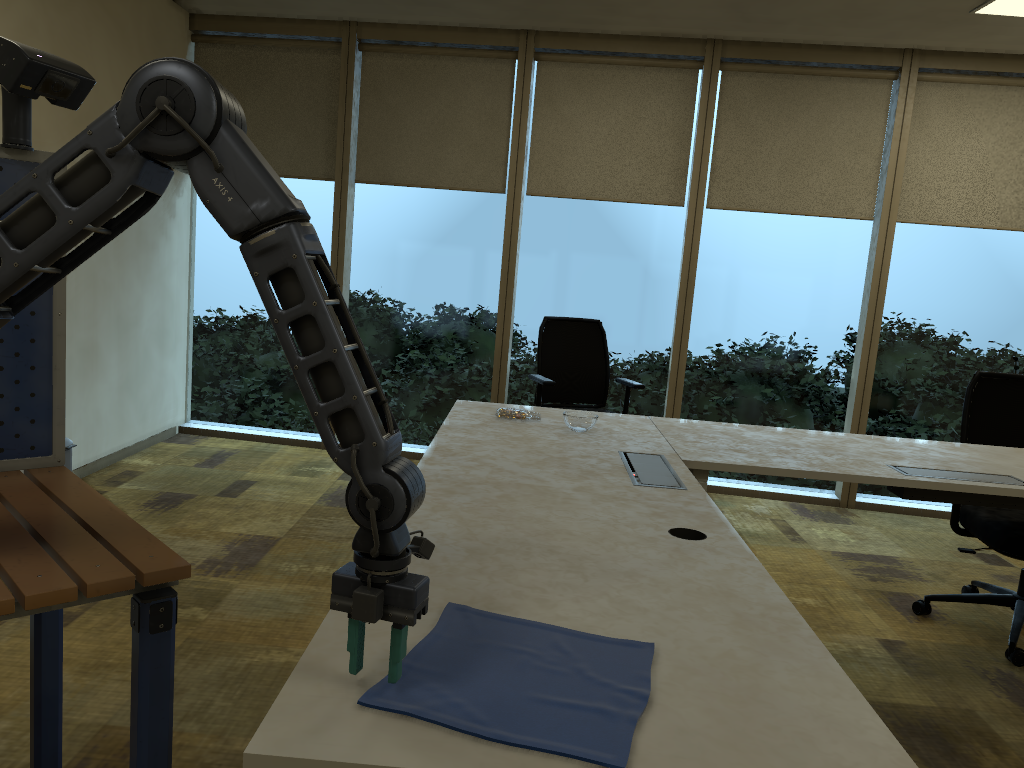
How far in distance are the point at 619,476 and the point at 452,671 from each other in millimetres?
1207

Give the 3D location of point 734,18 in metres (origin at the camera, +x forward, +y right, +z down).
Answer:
(4.377, 1.191, -1.956)

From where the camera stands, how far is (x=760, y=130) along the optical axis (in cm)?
485.7

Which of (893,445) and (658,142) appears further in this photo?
(658,142)

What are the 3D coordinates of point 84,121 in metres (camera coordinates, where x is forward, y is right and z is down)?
(4.087, -2.136, -1.311)

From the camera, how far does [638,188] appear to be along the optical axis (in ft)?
16.37

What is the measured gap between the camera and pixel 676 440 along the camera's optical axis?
109.67 inches

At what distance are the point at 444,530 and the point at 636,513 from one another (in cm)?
48.2

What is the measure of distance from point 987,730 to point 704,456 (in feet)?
3.94

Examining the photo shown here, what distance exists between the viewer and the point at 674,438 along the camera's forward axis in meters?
2.82

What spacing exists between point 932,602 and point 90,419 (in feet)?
13.91

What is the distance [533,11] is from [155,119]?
13.384 ft

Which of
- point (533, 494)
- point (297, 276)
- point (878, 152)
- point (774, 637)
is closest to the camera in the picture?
point (297, 276)

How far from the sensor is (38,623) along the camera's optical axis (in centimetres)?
153.9

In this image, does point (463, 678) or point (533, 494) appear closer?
point (463, 678)

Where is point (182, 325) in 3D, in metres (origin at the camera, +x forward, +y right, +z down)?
(5.442, -2.192, -0.389)

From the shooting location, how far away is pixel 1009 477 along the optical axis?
262.1 centimetres

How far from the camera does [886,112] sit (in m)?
4.76

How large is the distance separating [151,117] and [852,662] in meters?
2.87

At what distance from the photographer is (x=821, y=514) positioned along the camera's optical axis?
15.831 ft

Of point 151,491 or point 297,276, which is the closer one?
point 297,276

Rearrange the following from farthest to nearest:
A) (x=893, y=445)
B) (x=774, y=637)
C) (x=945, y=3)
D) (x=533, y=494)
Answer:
(x=945, y=3), (x=893, y=445), (x=533, y=494), (x=774, y=637)

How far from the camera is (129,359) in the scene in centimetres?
475.8
